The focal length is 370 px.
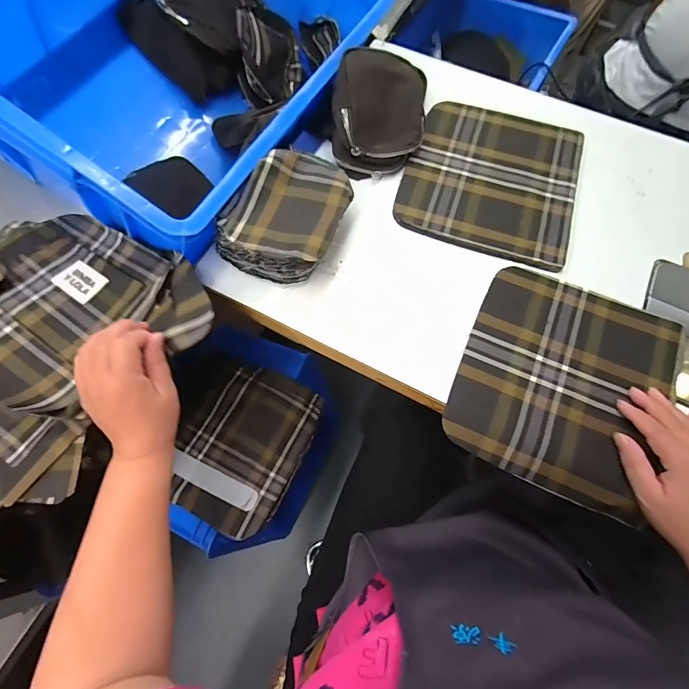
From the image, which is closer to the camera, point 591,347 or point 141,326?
point 141,326

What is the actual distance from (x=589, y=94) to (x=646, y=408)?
89.4 cm

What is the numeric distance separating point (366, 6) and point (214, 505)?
77.7cm

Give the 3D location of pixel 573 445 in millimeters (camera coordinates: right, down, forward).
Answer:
(245, 108, 398)

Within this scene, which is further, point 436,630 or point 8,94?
point 8,94

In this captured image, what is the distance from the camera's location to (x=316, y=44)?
0.639m

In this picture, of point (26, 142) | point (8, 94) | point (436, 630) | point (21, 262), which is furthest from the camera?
point (8, 94)

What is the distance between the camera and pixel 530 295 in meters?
0.459

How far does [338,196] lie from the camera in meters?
0.438

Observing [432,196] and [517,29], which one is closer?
[432,196]

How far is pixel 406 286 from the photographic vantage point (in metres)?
0.464

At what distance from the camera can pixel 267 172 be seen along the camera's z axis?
0.436 m

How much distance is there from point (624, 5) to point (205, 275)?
6.971 feet

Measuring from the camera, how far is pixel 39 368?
0.406 meters

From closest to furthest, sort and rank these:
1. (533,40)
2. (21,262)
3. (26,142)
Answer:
(26,142) < (21,262) < (533,40)

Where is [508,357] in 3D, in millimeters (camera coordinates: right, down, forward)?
(188, 15, 427)

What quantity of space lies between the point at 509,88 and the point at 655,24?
0.422m

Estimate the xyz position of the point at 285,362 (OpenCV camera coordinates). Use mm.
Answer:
(-108, 32, 677)

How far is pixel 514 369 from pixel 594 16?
55.21 inches

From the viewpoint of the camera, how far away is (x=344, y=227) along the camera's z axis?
49.2 centimetres

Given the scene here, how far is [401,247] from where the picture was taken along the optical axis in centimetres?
47.6

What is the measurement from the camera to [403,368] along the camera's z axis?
1.411ft

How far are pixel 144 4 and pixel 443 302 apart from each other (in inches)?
24.33
